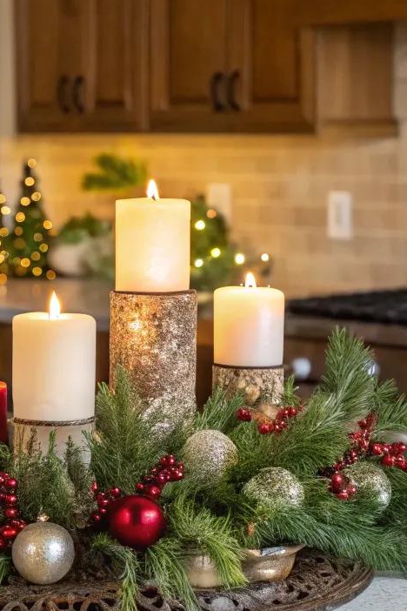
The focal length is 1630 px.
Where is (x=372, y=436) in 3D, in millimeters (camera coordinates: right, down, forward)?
(163, 126, 1577)

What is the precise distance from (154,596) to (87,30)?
362 centimetres

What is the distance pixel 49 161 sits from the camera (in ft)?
17.4

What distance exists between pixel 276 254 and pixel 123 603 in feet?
11.3

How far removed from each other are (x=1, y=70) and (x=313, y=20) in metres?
1.42

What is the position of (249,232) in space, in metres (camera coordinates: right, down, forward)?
(0.13, -0.21, 4.79)

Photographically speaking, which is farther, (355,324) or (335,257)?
(335,257)

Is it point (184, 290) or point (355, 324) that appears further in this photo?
point (355, 324)

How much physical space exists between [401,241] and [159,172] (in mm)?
938

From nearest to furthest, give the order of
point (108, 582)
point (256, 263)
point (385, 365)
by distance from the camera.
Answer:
point (108, 582) < point (385, 365) < point (256, 263)

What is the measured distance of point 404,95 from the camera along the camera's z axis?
171 inches

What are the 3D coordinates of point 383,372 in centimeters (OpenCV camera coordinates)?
(39, 15, 360)

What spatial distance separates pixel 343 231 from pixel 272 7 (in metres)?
0.67

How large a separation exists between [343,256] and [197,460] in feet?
10.4

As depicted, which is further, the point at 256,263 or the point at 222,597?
the point at 256,263

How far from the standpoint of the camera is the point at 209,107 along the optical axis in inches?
176

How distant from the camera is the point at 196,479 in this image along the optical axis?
143cm

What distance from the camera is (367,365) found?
165 centimetres

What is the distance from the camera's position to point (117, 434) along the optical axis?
144cm

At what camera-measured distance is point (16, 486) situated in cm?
139

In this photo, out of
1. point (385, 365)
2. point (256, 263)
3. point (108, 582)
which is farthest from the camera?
point (256, 263)

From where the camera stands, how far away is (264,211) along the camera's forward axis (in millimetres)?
4750

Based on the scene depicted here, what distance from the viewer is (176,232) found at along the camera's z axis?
4.99ft
